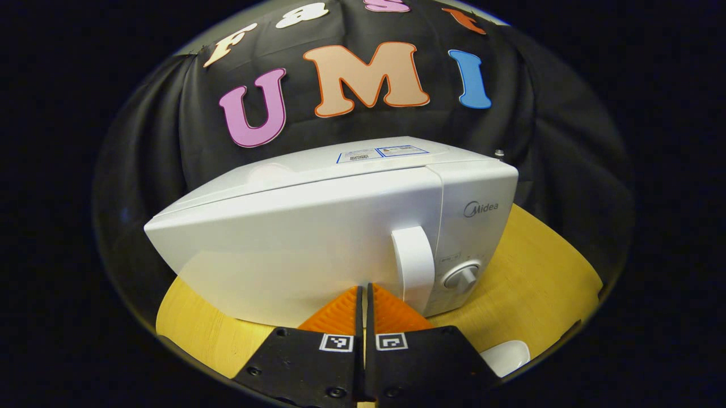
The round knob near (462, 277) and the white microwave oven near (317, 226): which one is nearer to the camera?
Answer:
the white microwave oven
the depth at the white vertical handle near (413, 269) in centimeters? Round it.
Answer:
10 cm
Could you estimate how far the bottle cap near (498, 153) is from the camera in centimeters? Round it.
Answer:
38 cm
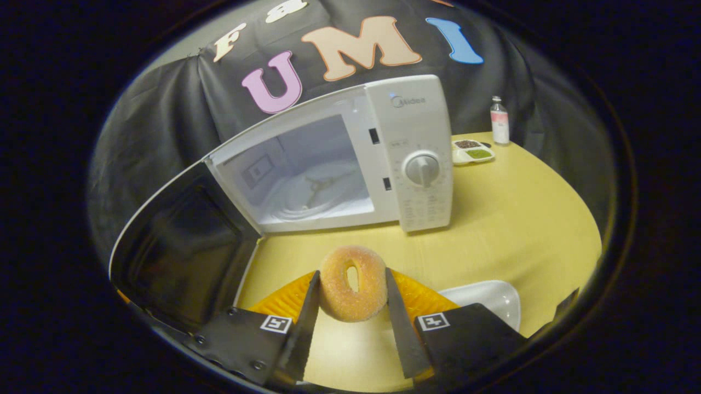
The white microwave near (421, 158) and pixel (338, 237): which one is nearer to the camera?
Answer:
the white microwave near (421, 158)
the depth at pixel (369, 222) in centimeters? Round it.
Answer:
31 cm
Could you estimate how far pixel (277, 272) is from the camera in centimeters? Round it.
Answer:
28 cm
